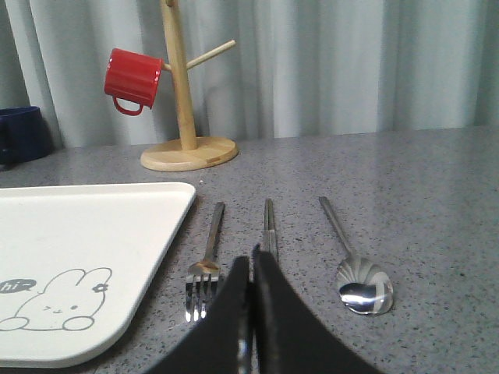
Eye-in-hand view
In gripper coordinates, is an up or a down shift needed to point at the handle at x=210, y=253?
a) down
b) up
a
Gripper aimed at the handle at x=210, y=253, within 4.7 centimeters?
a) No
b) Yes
a
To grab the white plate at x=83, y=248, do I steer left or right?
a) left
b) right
a
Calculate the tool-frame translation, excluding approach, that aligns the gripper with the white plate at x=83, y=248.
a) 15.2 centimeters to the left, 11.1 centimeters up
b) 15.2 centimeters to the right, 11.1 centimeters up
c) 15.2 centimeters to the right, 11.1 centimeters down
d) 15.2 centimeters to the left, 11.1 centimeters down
d
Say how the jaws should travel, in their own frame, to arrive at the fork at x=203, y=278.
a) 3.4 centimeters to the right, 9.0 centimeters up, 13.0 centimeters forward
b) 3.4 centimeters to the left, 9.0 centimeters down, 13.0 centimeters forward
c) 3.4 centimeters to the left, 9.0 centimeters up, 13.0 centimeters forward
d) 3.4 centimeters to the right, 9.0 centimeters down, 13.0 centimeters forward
b
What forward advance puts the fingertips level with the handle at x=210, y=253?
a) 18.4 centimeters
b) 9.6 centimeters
a
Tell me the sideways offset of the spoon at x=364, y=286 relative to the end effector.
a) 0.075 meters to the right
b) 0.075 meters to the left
a
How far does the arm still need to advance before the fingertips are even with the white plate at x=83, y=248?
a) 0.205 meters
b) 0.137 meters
a
